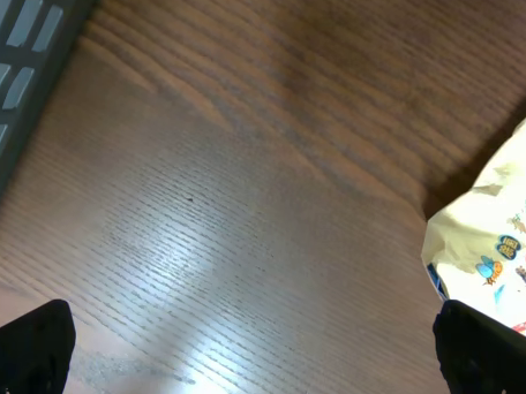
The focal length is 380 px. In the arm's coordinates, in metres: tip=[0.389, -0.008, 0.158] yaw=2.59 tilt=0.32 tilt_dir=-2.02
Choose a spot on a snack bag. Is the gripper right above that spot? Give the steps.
Snack bag: pixel (520, 245)
Spot straight below the gripper: (258, 206)
Offset right in the image ≈ 0.155 m
Offset up in the image ≈ -0.015 m
Image right, in the arm's axes = (cos(yaw), sin(yaw)) = (cos(2.59), sin(2.59)) = (-0.852, 0.524)
Image up, in the arm's axes = (-sin(yaw), cos(yaw)) = (-0.524, -0.852)
Move = offset right × image right + offset up × image up = 0.155 × (-0.852, 0.524) + (-0.015) × (-0.524, -0.852) = (-0.124, 0.094) m
Goal = tip + move = (0.389, -0.008) + (-0.124, 0.094) = (0.265, 0.086) m
Distance to move = √((-0.124)² + 0.094²) = 0.156 m
Lined up (within 0.02 m)? 0.156 ≥ 0.02, so no
